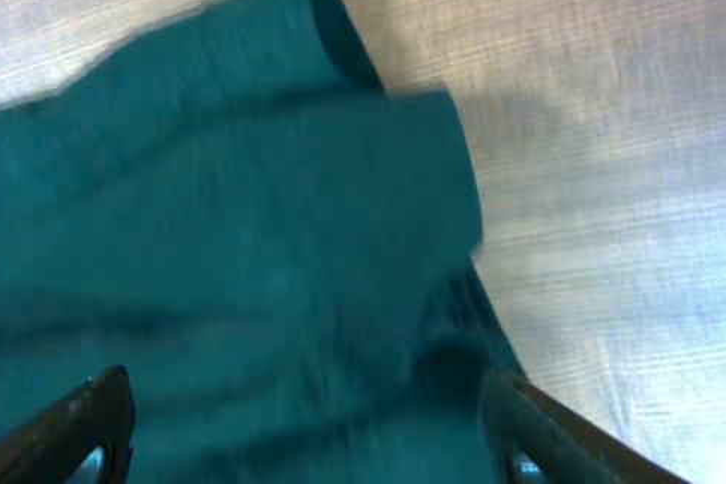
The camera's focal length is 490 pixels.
Which direction and how far sideways to align the fingertips with the fabric at pixel <195, 222>? In cm, please. Digits only. Use signs: + is right.
-5
